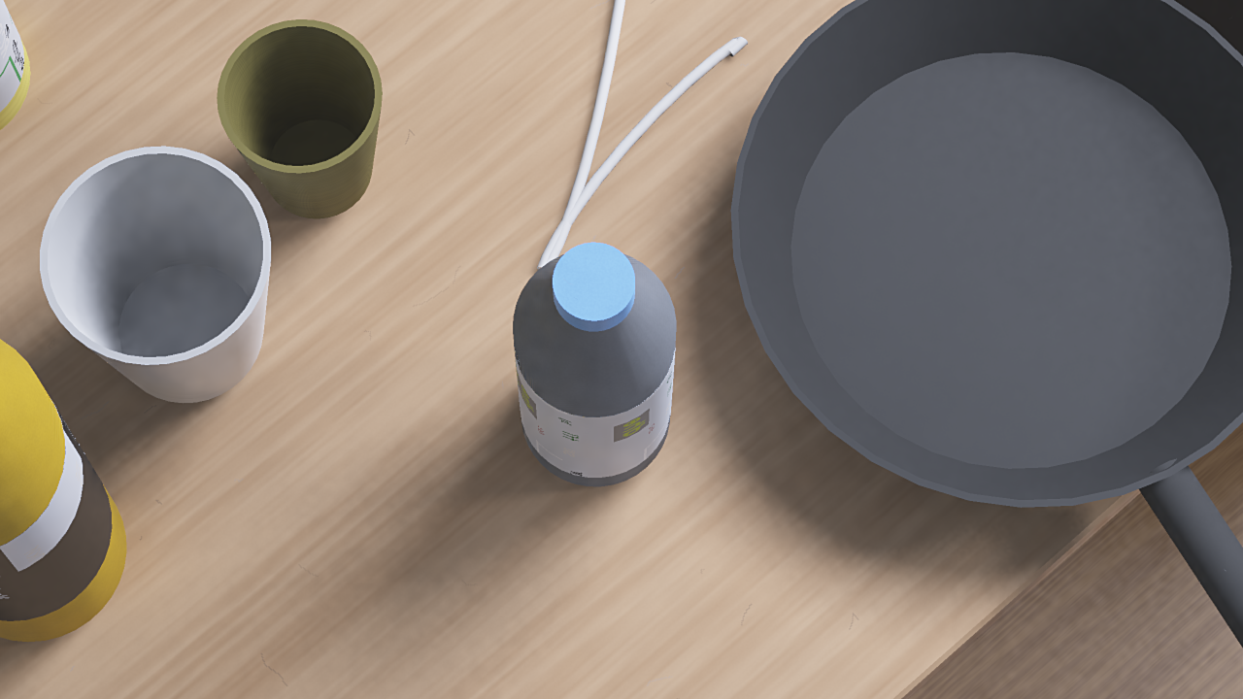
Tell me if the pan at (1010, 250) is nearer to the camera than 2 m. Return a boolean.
true
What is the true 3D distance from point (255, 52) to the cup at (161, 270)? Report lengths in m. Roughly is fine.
0.1 m
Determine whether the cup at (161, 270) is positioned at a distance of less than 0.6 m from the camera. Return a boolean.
false
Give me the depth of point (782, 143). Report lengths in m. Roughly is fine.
1.3 m
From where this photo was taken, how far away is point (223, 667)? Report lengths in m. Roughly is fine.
1.2 m
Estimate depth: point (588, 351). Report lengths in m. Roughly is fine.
1.1 m
